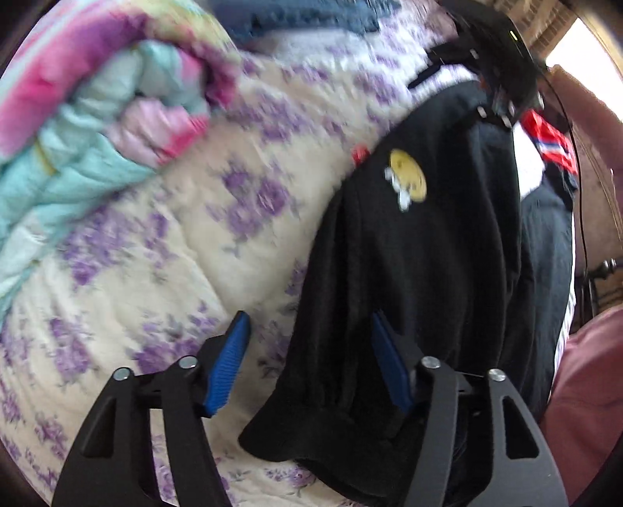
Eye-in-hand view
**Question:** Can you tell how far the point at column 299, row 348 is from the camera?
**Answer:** About 0.104 metres from the camera.

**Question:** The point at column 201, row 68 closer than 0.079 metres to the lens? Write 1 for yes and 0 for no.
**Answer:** 0

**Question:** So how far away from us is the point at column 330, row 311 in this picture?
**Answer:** The camera is 0.109 metres from the point at column 330, row 311.

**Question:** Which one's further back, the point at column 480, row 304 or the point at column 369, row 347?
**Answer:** It would be the point at column 480, row 304.

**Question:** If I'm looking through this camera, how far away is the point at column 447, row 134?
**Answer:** 0.188 metres or so.

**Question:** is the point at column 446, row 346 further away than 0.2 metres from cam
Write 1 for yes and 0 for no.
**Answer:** 0

